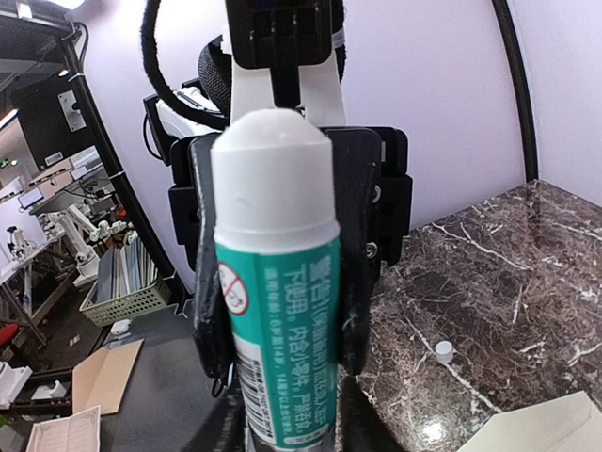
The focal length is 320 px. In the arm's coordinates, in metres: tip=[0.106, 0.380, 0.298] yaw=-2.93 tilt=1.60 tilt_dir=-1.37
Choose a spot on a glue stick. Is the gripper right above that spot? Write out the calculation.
Glue stick: at (277, 226)
Spot straight below the gripper: (293, 390)
Gap right in the picture ≈ 0.018 m (as if seen from straight overhead; perspective puts the point's pixel left of the landing spot)
Gap up in the picture ≈ -0.018 m (as if seen from straight overhead; perspective puts the point's pixel above the landing spot)
Picture right, in the arm's axes = (cos(yaw), sin(yaw)) = (cos(-2.93), sin(-2.93)) = (-0.978, -0.210)
Picture up, in the arm's axes = (-sin(yaw), cos(yaw)) = (0.210, -0.978)
Move = gap right * picture right + gap up * picture up = 0.018 * (-0.978, -0.210) + (-0.018) * (0.210, -0.978) = (-0.021, 0.014) m
New position = tip + move = (0.106, 0.380) + (-0.021, 0.014) = (0.085, 0.394) m
Length of the move = sqrt((-0.021)^2 + 0.014^2) = 0.025 m
Lined up (within 0.02 m)? 0.025 >= 0.02, so no
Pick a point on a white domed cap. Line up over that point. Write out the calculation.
White domed cap: at (273, 159)
Spot straight below the gripper: (293, 390)
Gap right in the picture ≈ 0.021 m (as if seen from straight overhead; perspective puts the point's pixel left of the landing spot)
Gap up in the picture ≈ -0.017 m (as if seen from straight overhead; perspective puts the point's pixel above the landing spot)
Picture right, in the arm's axes = (cos(yaw), sin(yaw)) = (cos(-2.93), sin(-2.93)) = (-0.978, -0.210)
Picture up, in the arm's axes = (-sin(yaw), cos(yaw)) = (0.210, -0.978)
Move = gap right * picture right + gap up * picture up = 0.021 * (-0.978, -0.210) + (-0.017) * (0.210, -0.978) = (-0.024, 0.012) m
New position = tip + move = (0.106, 0.380) + (-0.024, 0.012) = (0.082, 0.392) m
Length of the move = sqrt((-0.024)^2 + 0.012^2) = 0.027 m
Already lined up (within 0.02 m)? 0.027 >= 0.02, so no
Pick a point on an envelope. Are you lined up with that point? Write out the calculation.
Envelope: at (509, 433)
Spot straight below the gripper: (293, 390)
Gap right in the picture ≈ 0.159 m
Gap up in the picture ≈ 0.073 m (as if seen from straight overhead; perspective puts the point's pixel below the landing spot)
Picture right, in the arm's axes = (cos(yaw), sin(yaw)) = (cos(-2.93), sin(-2.93)) = (-0.978, -0.210)
Picture up, in the arm's axes = (-sin(yaw), cos(yaw)) = (0.210, -0.978)
Move = gap right * picture right + gap up * picture up = 0.159 * (-0.978, -0.210) + 0.073 * (0.210, -0.978) = (-0.140, -0.105) m
New position = tip + move = (0.106, 0.380) + (-0.140, -0.105) = (-0.034, 0.275) m
Length of the move = sqrt((-0.140)^2 + (-0.105)^2) = 0.175 m
Lined up (within 0.02 m)? 0.175 >= 0.02, so no
